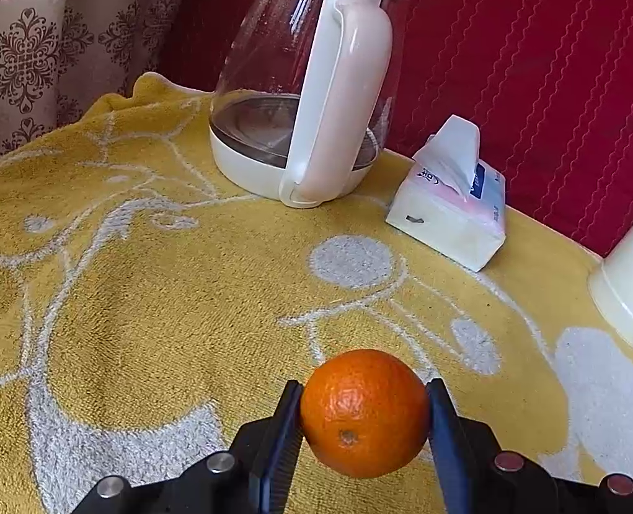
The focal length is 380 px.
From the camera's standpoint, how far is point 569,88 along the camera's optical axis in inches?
22.37

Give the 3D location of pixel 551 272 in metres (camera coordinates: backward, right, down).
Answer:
(-0.339, 0.240, 0.011)

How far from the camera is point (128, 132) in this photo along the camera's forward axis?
291mm

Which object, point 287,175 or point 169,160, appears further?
point 169,160

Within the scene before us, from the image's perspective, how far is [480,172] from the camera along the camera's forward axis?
328 mm

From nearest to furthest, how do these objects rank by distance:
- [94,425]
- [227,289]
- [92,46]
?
[94,425] < [227,289] < [92,46]

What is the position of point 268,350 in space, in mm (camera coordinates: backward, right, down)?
(-189, -25, 47)

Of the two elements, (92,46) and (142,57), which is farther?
(142,57)

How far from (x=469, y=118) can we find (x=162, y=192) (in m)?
0.587

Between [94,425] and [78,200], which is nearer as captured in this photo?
[94,425]

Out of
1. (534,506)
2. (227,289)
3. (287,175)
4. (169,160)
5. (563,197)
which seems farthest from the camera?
(563,197)

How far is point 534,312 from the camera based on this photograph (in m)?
0.279

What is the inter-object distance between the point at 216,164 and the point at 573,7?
73.6 cm

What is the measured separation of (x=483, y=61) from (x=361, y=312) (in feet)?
2.007

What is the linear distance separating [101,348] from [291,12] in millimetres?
230

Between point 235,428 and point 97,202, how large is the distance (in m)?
0.174

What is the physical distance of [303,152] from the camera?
23.3 centimetres

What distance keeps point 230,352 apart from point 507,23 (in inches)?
28.76

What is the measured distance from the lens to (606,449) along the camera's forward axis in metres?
0.186

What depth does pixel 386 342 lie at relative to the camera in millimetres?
210

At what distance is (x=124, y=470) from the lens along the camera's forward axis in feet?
0.415

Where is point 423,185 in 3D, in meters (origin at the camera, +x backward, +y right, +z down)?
(-0.281, 0.080, -0.056)

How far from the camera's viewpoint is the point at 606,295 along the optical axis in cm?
31.9
